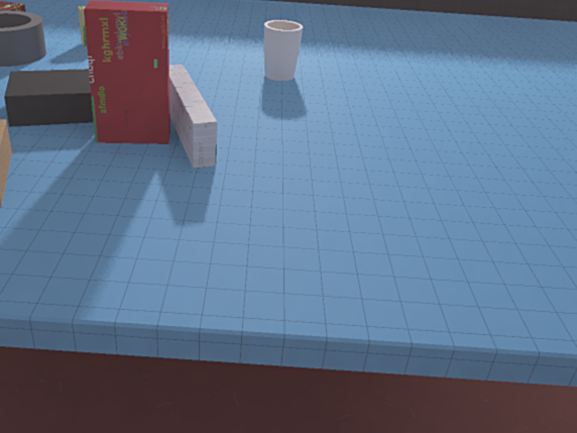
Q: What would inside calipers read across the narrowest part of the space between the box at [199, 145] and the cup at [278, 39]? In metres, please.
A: 0.14
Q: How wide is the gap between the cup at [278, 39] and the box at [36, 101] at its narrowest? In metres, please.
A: 0.22
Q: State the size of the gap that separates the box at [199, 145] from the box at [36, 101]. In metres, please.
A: 0.07
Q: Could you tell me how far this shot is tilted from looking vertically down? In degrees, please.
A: 57
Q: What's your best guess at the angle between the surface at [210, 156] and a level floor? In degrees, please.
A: 90
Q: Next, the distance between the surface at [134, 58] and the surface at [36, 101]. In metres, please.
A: 0.13
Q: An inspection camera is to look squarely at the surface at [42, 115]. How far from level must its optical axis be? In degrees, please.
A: 0
